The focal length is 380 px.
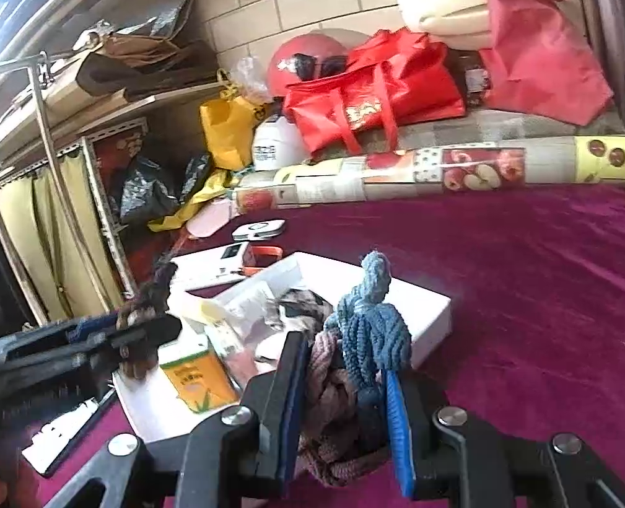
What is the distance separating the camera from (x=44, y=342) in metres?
0.185

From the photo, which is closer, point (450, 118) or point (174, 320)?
point (174, 320)

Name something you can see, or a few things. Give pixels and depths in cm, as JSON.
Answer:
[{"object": "yellow-green carton", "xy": [197, 373], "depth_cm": 32.2}, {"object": "printed roll", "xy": [440, 172], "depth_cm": 67.9}, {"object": "purple cloth", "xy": [566, 321], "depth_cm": 32.1}, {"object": "white box", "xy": [428, 315], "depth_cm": 36.4}, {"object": "rack", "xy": [50, 137], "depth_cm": 84.0}]

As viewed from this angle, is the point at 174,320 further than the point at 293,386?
Yes

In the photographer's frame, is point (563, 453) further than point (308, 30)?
No

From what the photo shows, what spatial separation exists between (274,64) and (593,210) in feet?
2.846

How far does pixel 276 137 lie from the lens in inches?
39.93

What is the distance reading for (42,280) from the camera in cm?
144.7

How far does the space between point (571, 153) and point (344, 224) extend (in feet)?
1.476

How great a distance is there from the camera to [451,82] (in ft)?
2.435

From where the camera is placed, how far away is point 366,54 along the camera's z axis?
79.5 centimetres

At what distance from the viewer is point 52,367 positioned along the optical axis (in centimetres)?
12.9

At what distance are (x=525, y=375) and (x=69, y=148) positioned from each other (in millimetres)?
1363

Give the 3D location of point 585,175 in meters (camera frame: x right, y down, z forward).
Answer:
(0.497, -0.144, 0.558)

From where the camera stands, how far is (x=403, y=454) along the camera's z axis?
0.070 meters

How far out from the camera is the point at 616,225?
0.432 meters

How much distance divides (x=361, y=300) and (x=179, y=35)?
1.357m

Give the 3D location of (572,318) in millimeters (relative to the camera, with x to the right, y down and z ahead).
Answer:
(264, 68, 322)
